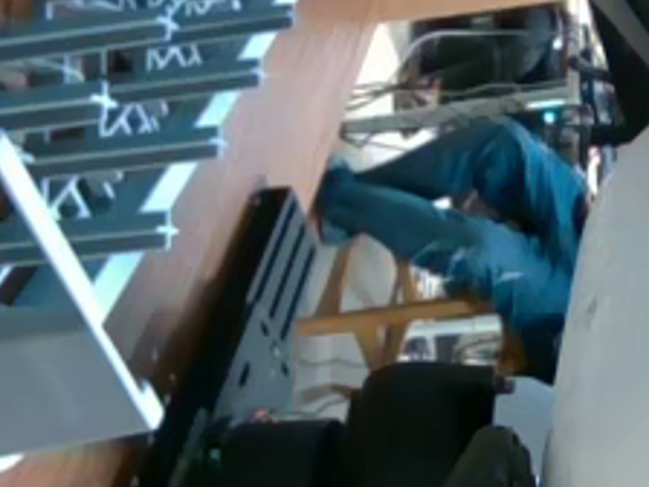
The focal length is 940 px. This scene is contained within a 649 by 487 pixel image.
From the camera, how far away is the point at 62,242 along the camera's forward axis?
285 mm

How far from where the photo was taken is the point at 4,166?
0.265 meters

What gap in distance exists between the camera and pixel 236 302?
0.576 m

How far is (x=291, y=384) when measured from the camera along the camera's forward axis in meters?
0.628

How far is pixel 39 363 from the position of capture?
31.0 cm

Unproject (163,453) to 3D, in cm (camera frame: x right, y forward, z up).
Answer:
(-7.3, 49.7, -10.0)

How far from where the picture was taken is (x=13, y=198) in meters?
0.270

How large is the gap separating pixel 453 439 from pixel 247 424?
114mm

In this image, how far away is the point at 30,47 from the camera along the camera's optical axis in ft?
1.210

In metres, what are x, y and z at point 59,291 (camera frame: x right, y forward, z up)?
(-0.075, 0.302, -0.013)

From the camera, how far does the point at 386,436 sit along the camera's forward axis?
437 millimetres

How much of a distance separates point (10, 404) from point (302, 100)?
429 mm

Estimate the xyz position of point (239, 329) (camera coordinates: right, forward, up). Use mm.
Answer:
(-44, 562, -47)

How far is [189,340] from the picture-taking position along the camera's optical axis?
1.798ft
